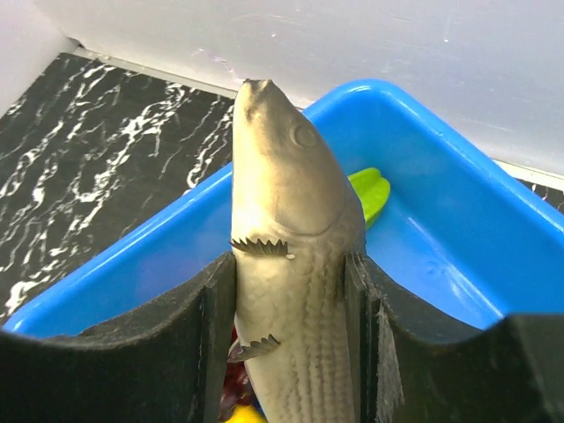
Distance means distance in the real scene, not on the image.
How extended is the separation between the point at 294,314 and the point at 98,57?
2.200 ft

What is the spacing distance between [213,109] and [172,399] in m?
0.50

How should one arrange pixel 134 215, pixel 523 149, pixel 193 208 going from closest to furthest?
pixel 193 208 < pixel 523 149 < pixel 134 215

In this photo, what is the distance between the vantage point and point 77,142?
0.57 metres

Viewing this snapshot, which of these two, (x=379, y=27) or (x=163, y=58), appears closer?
(x=379, y=27)

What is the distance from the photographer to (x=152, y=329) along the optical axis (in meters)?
0.07

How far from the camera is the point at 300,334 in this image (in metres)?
0.14

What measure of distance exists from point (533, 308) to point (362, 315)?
274 millimetres

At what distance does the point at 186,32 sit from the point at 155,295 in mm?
347

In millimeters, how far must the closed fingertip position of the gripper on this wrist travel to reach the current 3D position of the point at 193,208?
190

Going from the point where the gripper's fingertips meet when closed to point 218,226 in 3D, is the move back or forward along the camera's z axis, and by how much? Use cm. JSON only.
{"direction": "forward", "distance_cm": 20.3}

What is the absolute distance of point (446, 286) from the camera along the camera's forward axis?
1.160ft

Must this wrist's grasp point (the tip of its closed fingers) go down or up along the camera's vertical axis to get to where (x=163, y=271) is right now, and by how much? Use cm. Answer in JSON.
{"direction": "down", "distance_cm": 3.6}

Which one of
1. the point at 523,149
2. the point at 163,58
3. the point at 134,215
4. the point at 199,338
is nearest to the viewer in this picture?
the point at 199,338

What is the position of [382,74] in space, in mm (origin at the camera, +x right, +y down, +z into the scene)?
(108, -147, 402)

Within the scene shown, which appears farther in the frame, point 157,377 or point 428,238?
point 428,238

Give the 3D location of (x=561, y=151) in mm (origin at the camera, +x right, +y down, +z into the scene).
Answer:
(283, -61, 362)

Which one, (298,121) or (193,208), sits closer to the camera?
(298,121)

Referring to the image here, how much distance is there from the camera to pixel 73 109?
2.000 feet

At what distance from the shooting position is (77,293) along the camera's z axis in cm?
31.8

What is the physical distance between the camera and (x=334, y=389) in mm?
141

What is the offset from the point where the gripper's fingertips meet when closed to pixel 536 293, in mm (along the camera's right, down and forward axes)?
(198, 46, 137)

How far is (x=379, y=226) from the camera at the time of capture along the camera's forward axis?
0.40 metres

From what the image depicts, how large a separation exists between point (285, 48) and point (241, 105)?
348 mm

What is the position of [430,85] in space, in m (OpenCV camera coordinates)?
(0.152, -0.129, 0.380)

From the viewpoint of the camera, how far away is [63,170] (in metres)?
0.56

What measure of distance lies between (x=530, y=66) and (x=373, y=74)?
0.15 m
